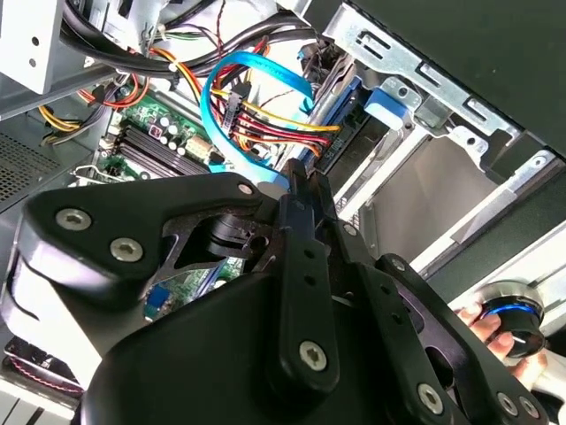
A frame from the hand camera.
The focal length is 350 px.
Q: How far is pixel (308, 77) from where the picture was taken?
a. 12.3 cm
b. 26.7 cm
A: b
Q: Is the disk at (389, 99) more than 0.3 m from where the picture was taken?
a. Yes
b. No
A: b
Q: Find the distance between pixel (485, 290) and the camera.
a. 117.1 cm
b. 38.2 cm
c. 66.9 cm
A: b
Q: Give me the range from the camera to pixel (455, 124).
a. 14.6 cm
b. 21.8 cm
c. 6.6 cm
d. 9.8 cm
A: a
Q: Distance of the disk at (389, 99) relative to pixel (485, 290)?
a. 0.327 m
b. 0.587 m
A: a
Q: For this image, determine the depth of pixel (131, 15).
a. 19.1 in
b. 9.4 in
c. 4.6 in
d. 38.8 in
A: b
